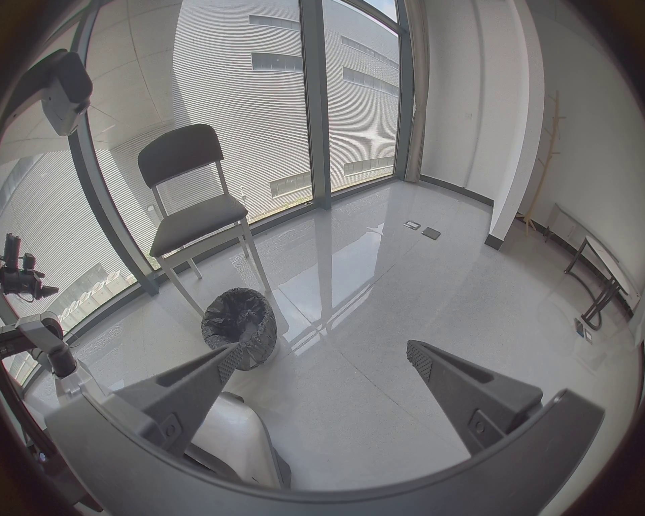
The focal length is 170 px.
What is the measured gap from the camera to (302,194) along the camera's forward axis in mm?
1479

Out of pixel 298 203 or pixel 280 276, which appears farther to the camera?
pixel 298 203

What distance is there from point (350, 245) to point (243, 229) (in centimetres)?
69.7

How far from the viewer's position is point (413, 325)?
0.67m

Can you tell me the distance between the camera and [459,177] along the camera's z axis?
6.083ft

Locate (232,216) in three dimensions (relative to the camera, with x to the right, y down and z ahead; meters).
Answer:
(-0.313, -0.142, 0.554)

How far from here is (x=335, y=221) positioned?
4.462 feet

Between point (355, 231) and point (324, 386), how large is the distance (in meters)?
0.99

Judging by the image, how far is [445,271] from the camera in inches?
35.43

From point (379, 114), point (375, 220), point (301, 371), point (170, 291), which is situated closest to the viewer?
point (301, 371)

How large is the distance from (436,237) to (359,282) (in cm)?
76.7

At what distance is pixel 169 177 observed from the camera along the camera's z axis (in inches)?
22.93

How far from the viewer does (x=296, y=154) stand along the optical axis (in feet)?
4.12

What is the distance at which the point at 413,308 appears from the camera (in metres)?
0.74

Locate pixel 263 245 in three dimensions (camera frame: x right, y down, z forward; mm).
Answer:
(-407, -83, 1163)

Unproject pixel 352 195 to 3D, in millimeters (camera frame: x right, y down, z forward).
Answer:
(325, -667, 1784)

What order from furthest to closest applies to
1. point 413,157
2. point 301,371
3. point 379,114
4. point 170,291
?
1. point 413,157
2. point 379,114
3. point 170,291
4. point 301,371

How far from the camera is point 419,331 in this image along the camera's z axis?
64.8cm

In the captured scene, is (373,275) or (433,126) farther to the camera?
(433,126)

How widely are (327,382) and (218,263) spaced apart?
37.30 inches

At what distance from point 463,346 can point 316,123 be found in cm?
161.2

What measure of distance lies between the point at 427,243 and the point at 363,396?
1.03 meters

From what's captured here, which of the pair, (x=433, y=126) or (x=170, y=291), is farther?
(x=433, y=126)
